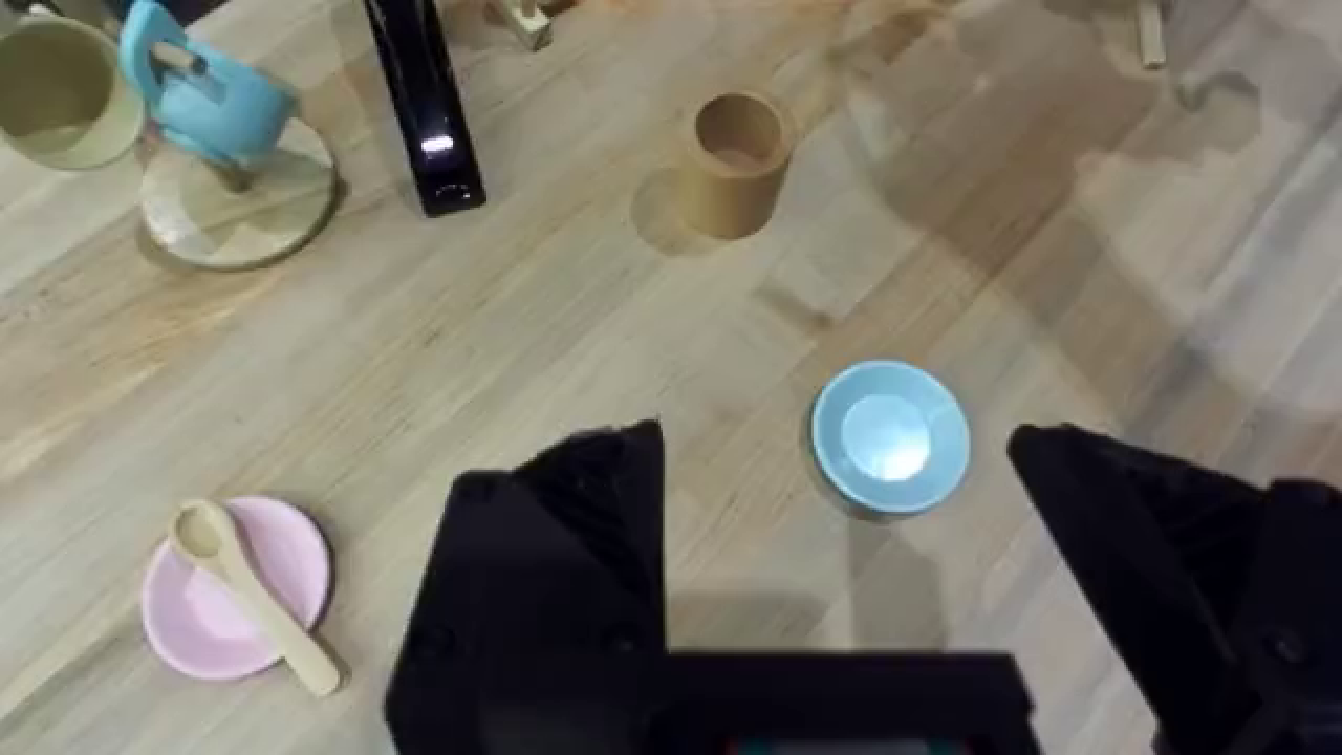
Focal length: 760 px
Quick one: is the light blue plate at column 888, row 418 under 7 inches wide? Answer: Yes.
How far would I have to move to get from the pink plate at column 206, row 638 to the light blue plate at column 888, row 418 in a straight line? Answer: Somewhere around 13.1 inches.
